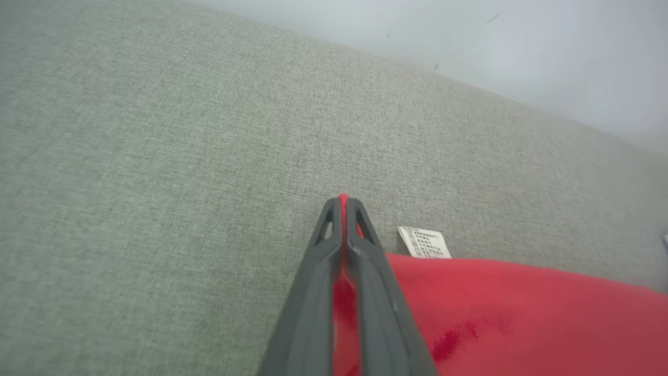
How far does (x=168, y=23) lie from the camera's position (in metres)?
0.154

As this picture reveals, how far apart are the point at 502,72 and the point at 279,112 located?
1.358 feet

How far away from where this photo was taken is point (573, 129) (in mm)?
237

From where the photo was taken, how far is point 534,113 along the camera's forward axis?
0.744 ft

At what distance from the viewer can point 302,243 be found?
11.4 centimetres

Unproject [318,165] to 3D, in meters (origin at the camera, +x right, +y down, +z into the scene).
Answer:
(-0.009, -0.017, 0.133)

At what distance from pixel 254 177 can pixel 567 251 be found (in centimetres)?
19.7

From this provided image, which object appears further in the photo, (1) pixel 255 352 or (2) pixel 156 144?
(2) pixel 156 144

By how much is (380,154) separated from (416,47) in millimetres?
307

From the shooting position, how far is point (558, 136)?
0.722 ft

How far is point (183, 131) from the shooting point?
0.402 feet

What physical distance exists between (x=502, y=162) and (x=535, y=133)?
0.222ft

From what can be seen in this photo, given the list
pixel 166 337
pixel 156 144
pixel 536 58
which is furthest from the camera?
pixel 536 58

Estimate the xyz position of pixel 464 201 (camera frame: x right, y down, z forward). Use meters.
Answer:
(0.078, 0.002, 0.150)

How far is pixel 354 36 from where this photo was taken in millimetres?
358

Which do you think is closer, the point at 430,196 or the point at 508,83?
the point at 430,196

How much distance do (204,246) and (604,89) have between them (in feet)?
2.013

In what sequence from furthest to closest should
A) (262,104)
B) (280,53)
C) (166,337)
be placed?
(280,53) > (262,104) > (166,337)

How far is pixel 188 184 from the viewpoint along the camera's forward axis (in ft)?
0.367

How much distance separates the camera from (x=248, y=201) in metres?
0.115

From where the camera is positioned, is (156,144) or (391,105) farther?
(391,105)

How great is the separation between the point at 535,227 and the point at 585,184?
91 mm

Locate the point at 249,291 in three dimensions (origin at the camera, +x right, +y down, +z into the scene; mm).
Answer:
(-34, 37, 101)
